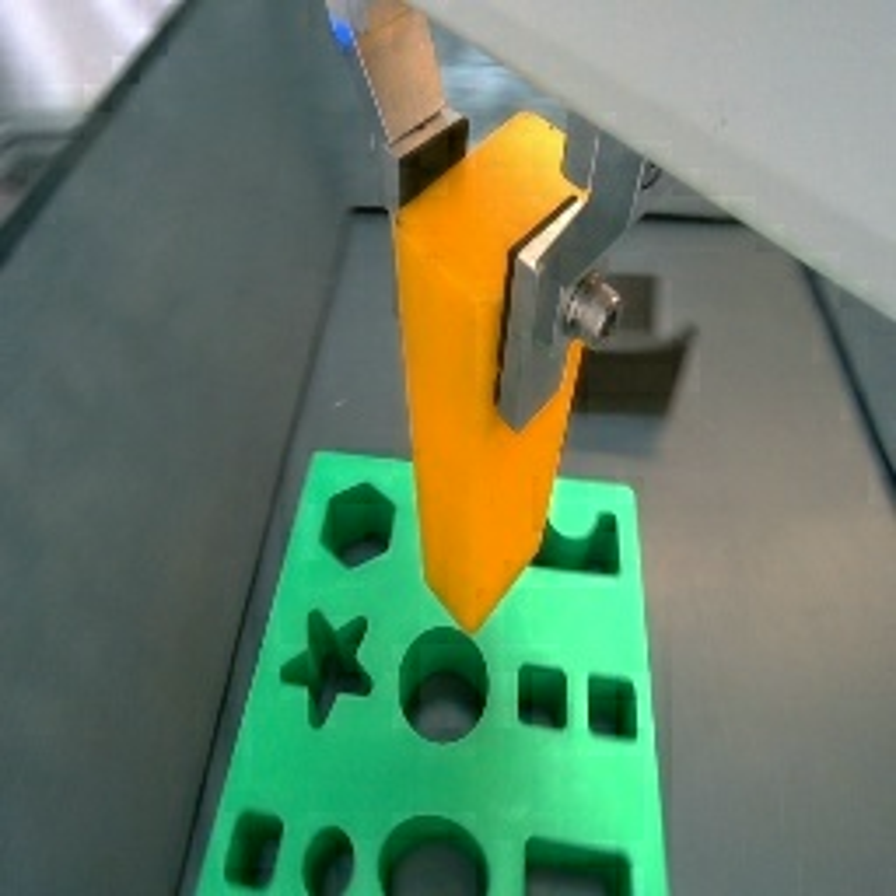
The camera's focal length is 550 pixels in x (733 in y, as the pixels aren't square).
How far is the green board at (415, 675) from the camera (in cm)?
32.0
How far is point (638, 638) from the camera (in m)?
0.33
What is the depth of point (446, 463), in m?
0.17
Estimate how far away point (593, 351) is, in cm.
43.6
